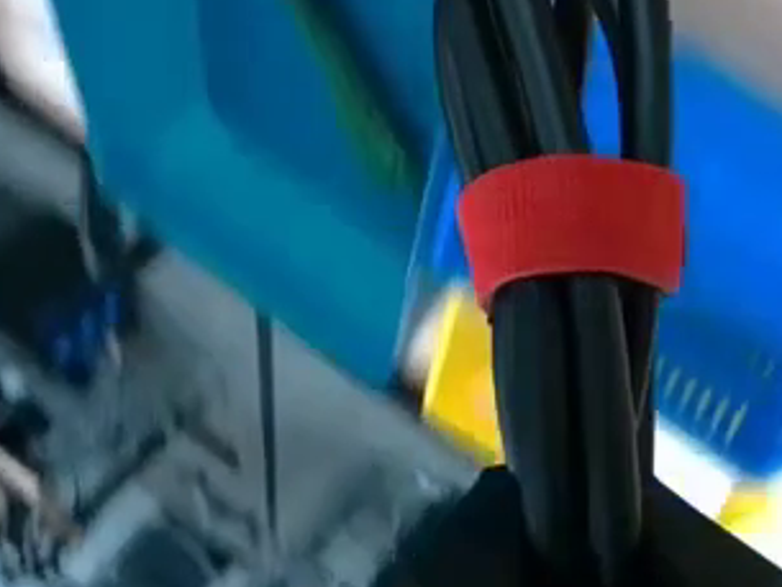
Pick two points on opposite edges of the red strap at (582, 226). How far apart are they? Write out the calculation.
Physical size ≈ 2.4 cm
Opposite edges: (461, 235), (684, 219)
Size in pixels = √((684 − 461)² + (235 − 219)²) = 224 px
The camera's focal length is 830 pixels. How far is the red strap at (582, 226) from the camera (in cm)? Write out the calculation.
Distance from the camera = focal length × physical size ÷ size in pixels = 830 × 2.4 ÷ 224 = 8.9 cm
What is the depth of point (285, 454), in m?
3.552
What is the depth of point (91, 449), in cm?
331.3
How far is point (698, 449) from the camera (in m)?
0.307
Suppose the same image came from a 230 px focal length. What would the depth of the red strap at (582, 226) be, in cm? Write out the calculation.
Distance from the camera = focal length × physical size ÷ size in pixels = 230 × 2.4 ÷ 224 = 2.5 cm
